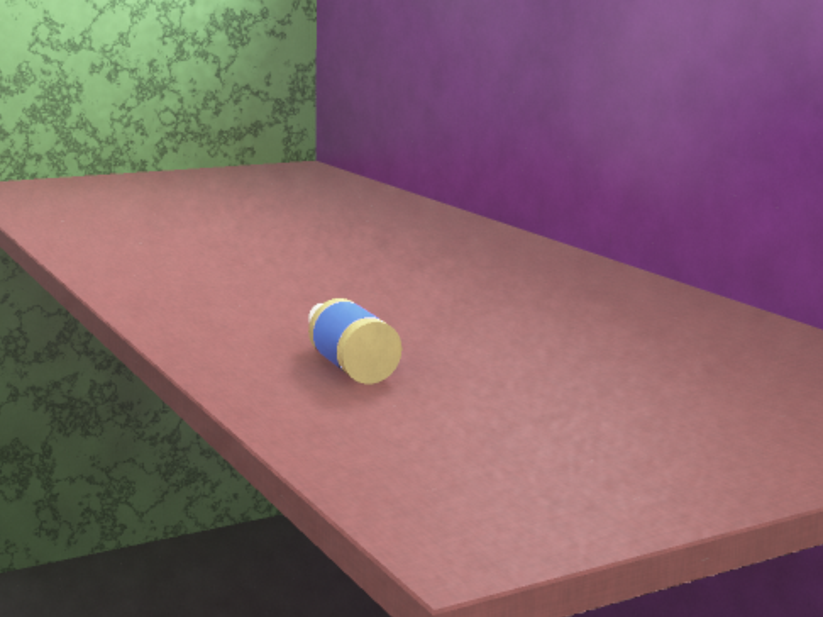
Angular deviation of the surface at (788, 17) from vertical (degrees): 0
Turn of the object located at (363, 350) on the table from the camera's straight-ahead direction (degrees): 26
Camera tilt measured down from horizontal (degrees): 16
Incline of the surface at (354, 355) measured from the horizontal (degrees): 90
